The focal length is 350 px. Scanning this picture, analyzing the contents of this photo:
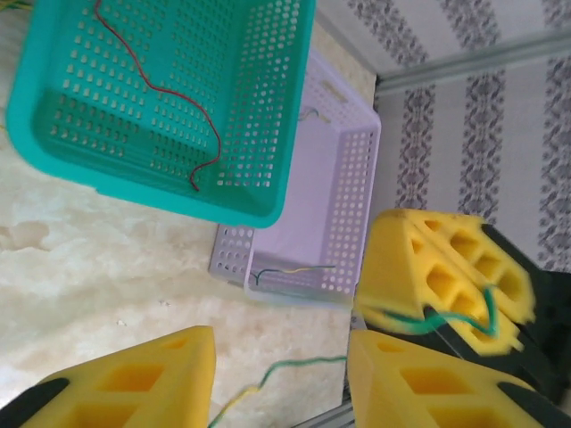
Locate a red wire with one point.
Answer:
(161,89)

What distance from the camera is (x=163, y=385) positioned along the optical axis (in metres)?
0.06

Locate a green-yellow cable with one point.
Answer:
(293,362)

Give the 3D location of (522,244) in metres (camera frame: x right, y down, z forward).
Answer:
(0.433, 0.050, 0.619)

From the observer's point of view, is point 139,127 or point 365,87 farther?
point 365,87

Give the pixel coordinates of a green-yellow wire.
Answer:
(293,271)

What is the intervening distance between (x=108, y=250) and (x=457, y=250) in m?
0.33

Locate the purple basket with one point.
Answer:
(357, 178)

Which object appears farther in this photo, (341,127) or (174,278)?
(341,127)

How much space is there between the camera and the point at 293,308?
588 millimetres

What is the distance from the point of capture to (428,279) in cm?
13.1

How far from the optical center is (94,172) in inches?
9.82

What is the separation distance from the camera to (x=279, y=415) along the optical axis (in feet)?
1.87

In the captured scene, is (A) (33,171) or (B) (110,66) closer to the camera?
(A) (33,171)

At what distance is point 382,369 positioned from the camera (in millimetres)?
69

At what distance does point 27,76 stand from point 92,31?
0.15 meters

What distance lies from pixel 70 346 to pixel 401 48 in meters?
0.77

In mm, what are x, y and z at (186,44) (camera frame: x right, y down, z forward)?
(-111, -208, 419)

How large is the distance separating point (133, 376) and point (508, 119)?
788 mm

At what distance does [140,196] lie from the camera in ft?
0.91

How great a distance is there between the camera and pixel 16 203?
301 mm
